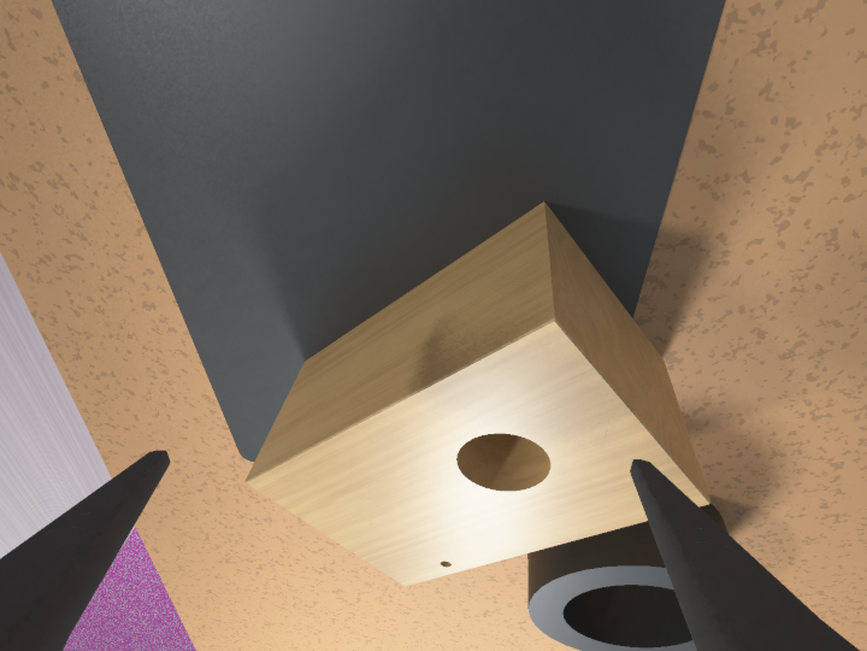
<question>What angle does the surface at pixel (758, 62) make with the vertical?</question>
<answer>90 degrees</answer>
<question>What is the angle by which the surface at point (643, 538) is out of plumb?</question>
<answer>0 degrees</answer>
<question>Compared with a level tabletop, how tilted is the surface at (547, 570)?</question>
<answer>90 degrees</answer>
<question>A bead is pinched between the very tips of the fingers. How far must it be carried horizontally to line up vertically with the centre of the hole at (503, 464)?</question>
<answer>5.0 cm</answer>
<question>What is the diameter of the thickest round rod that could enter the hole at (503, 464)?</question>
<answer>3.1 cm</answer>
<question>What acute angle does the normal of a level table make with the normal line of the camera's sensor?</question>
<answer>39 degrees</answer>
